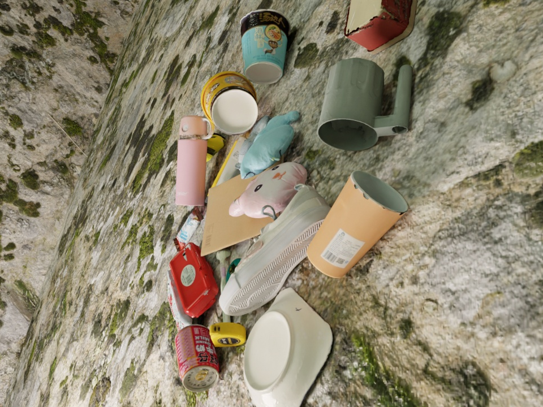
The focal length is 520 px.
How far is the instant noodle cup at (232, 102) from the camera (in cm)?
105.6
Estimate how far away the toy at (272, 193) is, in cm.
85.3
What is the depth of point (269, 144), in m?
0.886
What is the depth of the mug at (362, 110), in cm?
71.4
